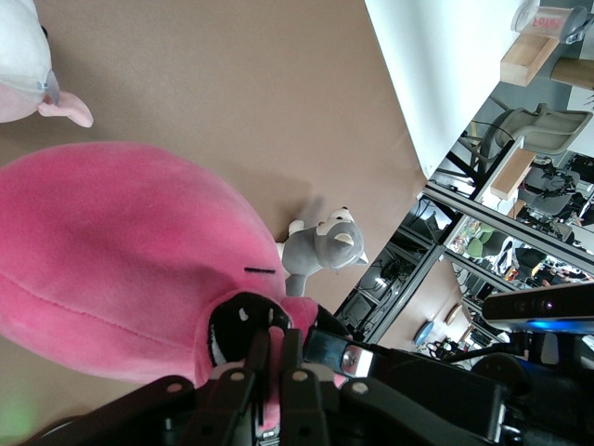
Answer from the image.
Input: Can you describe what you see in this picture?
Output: Several soft plush toys, including a large pink one by my black gripper and a small grey one, are on a brown tabletop, with a cluttered workspace with chairs and equipment in the background.
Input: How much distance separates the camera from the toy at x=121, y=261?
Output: 18.0 cm
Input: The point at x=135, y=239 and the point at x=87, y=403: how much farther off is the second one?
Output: 44.9 cm
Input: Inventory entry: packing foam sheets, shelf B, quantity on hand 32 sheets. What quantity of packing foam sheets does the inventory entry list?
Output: The entry lists 32 sheets of packing foam.
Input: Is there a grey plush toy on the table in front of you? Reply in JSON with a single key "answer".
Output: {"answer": "yes"}
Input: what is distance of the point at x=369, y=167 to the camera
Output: 92.7 cm
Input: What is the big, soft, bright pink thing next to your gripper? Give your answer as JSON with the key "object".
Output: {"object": "plush toy"}
